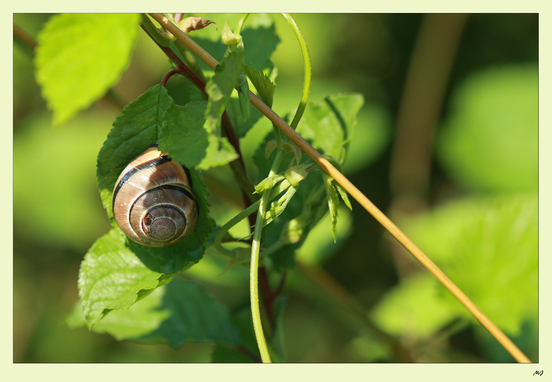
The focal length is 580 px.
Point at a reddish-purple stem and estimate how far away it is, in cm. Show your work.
Pixel: (236, 145)
Edge pixels: (142, 25), (273, 320)
Size in the image = √((273 - 142)² + (320 - 25)²) = 323 px
Actual size ≈ 7.3 cm
Depth = focal length · actual size / size in the image = 580 · 7.3 / 323 = 13.1 cm
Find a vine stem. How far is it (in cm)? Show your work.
Pixel: (360, 199)
Edge pixels: (152, 13), (530, 362)
Size in the image = √((530 - 152)² + (362 - 13)²) = 514 px
Actual size ≈ 10.8 cm
Depth = focal length · actual size / size in the image = 580 · 10.8 / 514 = 12.2 cm
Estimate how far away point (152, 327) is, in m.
0.179
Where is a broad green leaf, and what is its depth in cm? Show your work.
Pixel: (128, 148)
Edge pixels: (128, 105), (178, 271)
Size in the image = √((178 - 128)² + (271 - 105)²) = 173 px
Actual size ≈ 3.8 cm
Depth = focal length · actual size / size in the image = 580 · 3.8 / 173 = 12.7 cm
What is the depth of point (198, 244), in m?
0.130
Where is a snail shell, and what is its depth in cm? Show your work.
Pixel: (155, 200)
Edge pixels: (146, 150), (163, 245)
Size in the image = √((163 - 146)² + (245 - 150)²) = 97 px
Actual size ≈ 2.1 cm
Depth = focal length · actual size / size in the image = 580 · 2.1 / 97 = 12.6 cm
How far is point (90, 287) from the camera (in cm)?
13.0
